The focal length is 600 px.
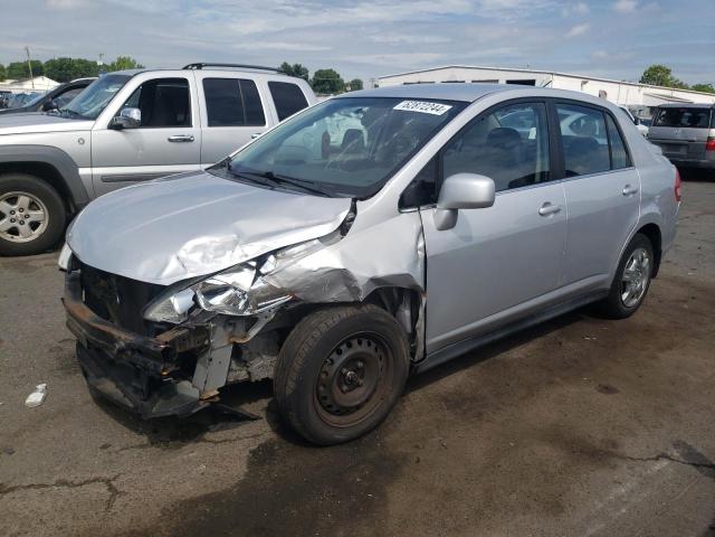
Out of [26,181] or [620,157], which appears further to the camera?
[26,181]

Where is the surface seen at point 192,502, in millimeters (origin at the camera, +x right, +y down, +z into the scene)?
(-731, 1038, 2676)

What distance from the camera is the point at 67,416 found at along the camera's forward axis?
334 centimetres

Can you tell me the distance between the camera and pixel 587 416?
11.6ft

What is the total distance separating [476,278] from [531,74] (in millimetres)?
32665

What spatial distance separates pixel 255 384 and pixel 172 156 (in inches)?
157

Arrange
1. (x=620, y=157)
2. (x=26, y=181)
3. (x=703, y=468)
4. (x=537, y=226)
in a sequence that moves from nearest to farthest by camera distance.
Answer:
(x=703, y=468) → (x=537, y=226) → (x=620, y=157) → (x=26, y=181)

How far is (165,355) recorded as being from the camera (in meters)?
2.59

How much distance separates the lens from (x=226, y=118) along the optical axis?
712 cm

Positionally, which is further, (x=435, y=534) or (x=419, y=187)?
(x=419, y=187)

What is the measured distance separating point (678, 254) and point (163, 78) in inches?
255

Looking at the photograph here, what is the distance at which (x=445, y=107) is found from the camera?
353 cm

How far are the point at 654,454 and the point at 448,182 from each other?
1.79 m

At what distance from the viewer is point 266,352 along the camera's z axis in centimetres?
300

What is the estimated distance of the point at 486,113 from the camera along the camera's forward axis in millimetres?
3553

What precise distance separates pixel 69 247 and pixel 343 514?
2011 millimetres

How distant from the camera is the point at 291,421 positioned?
9.56ft

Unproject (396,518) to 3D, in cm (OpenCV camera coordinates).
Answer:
(17, 108, 262)

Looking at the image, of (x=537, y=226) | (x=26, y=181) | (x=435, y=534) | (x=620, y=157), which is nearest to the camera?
(x=435, y=534)

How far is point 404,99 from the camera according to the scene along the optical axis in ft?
12.5

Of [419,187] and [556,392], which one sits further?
[556,392]

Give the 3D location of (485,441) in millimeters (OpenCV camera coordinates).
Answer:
(686, 926, 3236)

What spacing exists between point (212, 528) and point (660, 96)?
2335 inches
